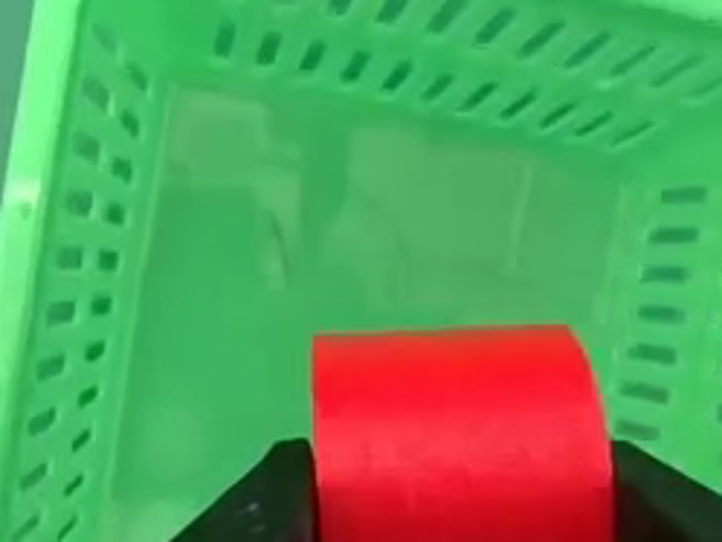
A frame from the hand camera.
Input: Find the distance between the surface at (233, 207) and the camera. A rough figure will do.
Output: Approximately 0.16 metres
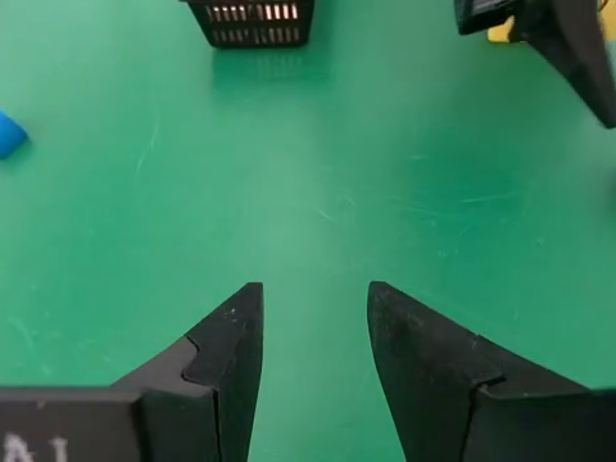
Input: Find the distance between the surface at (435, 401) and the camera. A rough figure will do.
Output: Approximately 0.07 metres
